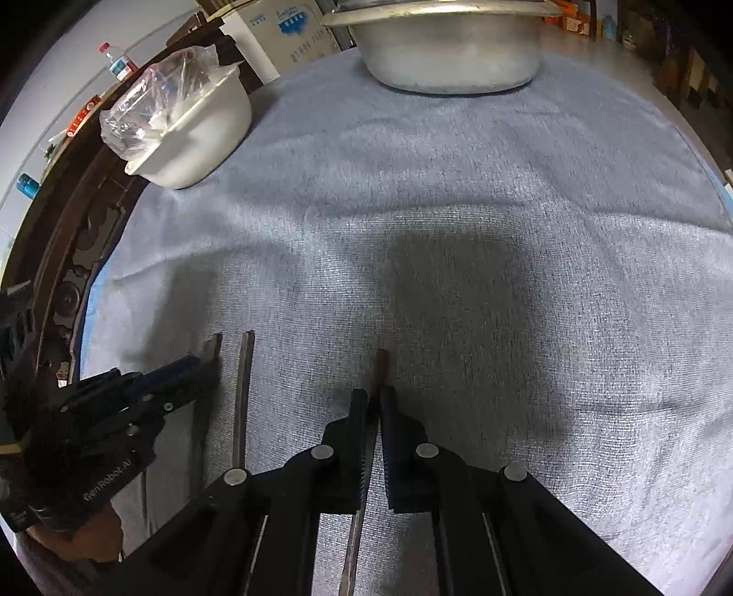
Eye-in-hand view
**Question:** What is the Euclidean distance between the single chopstick near (380, 367) and pixel (245, 462), in millimeters?
**Answer:** 97 millimeters

**Question:** What is the Euclidean distance between the loose chopstick near (243, 390) and pixel (442, 281), in millimeters?
**Answer:** 124 millimeters

**Question:** What is the Euclidean distance between pixel (155, 253) and pixel (209, 288), in millimeters?
**Answer:** 136 millimeters

**Question:** What is the Euclidean distance between pixel (346, 512) and pixel (347, 251), in millimeters?
**Answer:** 126 millimeters

